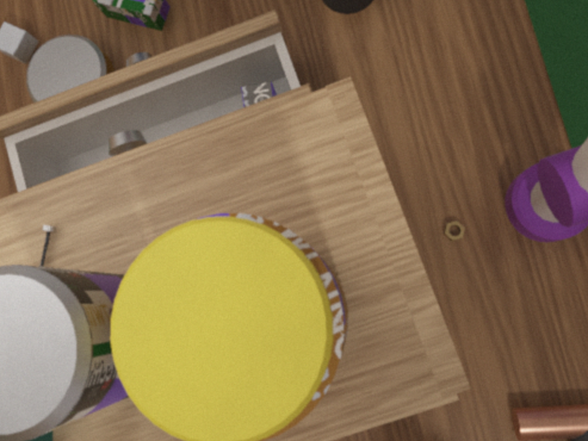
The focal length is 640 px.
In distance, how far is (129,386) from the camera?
0.225 m

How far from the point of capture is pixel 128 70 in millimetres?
521

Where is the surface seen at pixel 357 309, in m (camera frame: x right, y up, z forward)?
(0.033, -0.047, 0.344)

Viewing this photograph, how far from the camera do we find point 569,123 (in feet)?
4.357

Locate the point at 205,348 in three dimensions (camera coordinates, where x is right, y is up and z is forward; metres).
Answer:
(-0.031, -0.045, 0.223)

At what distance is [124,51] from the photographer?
2.140ft

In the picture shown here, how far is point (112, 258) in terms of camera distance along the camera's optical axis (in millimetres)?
360

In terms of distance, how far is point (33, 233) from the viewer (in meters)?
0.367

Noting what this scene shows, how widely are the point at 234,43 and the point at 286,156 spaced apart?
205mm

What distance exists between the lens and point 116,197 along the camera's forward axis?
364mm

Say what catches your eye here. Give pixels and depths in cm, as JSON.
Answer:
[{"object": "jar", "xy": [228, 330], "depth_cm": 22.3}, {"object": "can", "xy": [25, 351], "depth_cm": 23.3}, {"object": "block", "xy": [14, 42], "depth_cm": 63.6}]

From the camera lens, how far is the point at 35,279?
0.236 meters
